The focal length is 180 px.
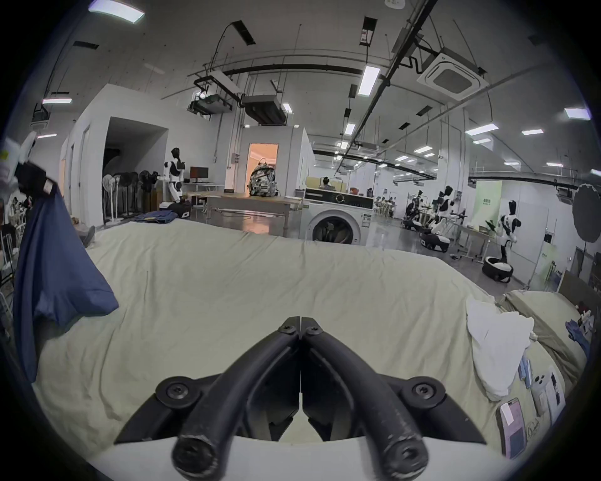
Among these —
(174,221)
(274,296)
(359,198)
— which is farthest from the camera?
(359,198)

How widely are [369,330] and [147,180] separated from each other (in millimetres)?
5210

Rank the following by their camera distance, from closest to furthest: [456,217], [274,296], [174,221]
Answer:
[274,296]
[174,221]
[456,217]

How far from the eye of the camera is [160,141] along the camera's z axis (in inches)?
135.37

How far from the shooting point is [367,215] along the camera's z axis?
139.1cm

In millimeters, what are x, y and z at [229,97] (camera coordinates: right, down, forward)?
(-2427, -4882, 4460)

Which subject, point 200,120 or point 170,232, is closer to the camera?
point 170,232

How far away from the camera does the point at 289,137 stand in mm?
5737

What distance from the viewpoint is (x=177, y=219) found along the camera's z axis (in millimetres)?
1018

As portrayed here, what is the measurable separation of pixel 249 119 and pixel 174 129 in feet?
9.989

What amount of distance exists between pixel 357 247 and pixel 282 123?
644.8cm

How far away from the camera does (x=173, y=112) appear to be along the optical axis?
3.299 m

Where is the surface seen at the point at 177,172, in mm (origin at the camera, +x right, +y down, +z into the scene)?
(-2616, -1453, 3004)

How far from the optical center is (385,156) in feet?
22.593

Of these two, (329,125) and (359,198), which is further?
(329,125)

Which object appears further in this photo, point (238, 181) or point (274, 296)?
point (238, 181)

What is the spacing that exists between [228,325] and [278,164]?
254.66 inches

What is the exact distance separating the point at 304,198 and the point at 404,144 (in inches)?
316.04

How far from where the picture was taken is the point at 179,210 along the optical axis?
3.152 m

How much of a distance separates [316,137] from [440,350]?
878.4 cm

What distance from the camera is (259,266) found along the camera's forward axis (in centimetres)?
58.0

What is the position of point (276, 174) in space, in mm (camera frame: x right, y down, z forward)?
(-867, -2392, 6158)

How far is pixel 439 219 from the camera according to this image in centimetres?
338.3
